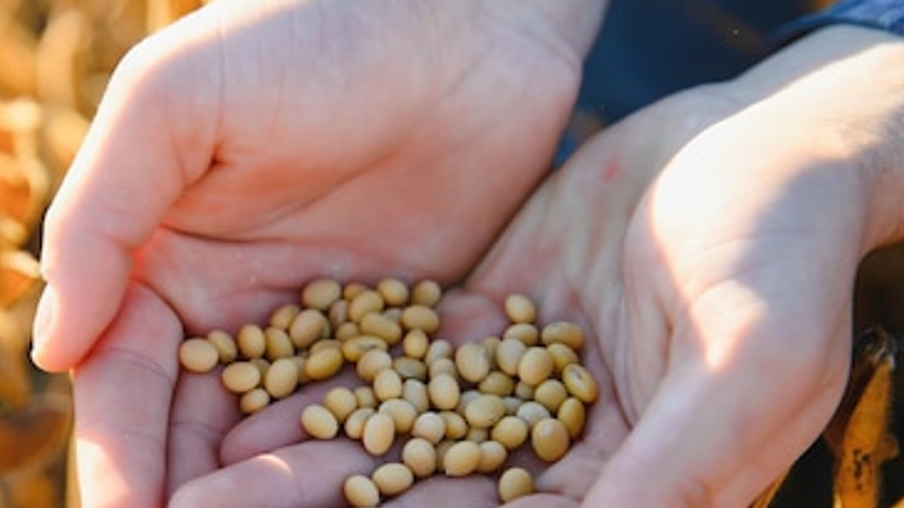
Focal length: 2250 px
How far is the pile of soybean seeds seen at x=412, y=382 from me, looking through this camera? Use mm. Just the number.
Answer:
502
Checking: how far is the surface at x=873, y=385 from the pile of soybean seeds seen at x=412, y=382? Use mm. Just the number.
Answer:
123
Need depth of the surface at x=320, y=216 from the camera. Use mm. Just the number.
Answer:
520
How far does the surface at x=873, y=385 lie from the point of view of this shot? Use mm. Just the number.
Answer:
407
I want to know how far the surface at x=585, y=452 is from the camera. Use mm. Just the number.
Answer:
473
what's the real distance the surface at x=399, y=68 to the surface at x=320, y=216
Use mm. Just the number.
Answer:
40
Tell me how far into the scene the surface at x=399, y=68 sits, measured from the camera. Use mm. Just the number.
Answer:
504
